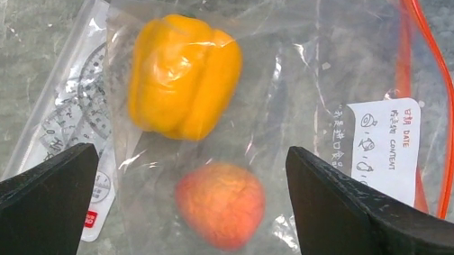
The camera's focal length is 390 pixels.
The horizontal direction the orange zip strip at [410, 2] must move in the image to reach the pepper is left.
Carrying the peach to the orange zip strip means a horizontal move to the right in the frame.
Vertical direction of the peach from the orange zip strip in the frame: down
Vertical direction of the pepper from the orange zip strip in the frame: down
